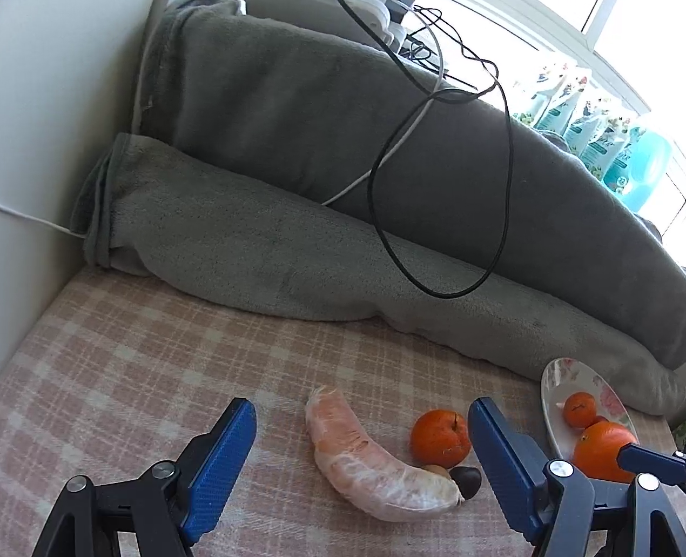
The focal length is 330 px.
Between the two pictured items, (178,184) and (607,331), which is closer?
(178,184)

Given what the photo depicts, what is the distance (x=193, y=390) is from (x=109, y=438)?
0.206 feet

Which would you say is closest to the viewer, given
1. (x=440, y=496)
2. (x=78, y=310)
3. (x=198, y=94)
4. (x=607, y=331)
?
(x=440, y=496)

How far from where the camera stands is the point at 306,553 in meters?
0.128

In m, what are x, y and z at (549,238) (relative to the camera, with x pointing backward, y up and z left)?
(-0.261, 0.041, -0.187)

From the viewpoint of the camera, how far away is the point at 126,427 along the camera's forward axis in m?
0.145

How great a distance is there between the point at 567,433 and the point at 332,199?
31.3 cm

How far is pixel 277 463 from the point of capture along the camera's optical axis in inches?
6.48

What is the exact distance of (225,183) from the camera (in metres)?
0.235

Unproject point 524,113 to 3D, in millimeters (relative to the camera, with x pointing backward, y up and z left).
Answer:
(-537, 343, -353)

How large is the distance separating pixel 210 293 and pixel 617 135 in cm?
80.9

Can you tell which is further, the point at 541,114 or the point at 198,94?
the point at 541,114

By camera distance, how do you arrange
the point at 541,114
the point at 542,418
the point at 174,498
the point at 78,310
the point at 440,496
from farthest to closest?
the point at 541,114
the point at 542,418
the point at 78,310
the point at 440,496
the point at 174,498

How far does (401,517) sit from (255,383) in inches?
4.69

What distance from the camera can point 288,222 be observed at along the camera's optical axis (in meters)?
0.245

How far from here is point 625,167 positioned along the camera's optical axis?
498 mm

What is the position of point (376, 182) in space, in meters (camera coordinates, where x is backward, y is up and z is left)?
(-0.252, 0.076, -0.026)

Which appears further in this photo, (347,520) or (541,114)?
(541,114)

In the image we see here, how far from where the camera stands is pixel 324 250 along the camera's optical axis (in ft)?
0.806

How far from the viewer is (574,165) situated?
0.224 meters

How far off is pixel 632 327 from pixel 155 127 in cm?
56.7

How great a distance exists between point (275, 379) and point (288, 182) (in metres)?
0.154

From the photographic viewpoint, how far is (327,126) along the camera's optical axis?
0.231 meters
